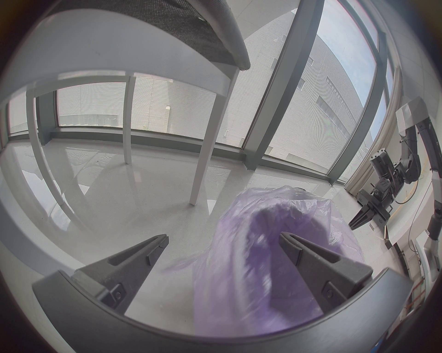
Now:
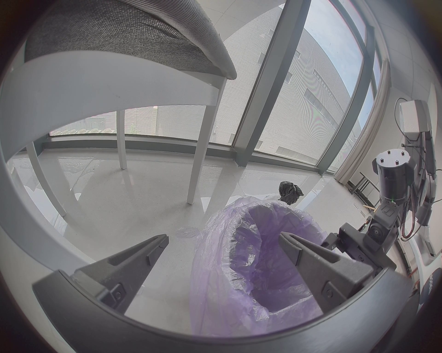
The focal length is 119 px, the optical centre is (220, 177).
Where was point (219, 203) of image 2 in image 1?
[225, 206]
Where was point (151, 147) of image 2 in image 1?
[158, 144]
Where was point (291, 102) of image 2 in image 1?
[304, 108]
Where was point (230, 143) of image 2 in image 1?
[240, 145]
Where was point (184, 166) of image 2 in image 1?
[190, 165]
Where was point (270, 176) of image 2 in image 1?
[280, 182]
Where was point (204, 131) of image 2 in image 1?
[214, 125]
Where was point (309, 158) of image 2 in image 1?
[319, 167]
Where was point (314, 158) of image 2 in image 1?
[324, 167]
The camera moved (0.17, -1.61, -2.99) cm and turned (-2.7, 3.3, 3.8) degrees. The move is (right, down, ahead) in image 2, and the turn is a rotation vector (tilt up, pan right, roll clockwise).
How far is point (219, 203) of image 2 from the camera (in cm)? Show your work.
In image 1: (225, 206)
Lens distortion: small
Corrected for the turn = (225, 206) rotated by (2.7, -3.3, -3.8) degrees = (220, 200)
Disparity in y = 200 - 203 = -3 px, too small to triangulate
Estimated depth ≈ 48.5 cm
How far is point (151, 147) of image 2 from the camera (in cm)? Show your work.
In image 1: (158, 144)
Lens distortion: too large to triangulate
Estimated depth ≈ 61.4 cm
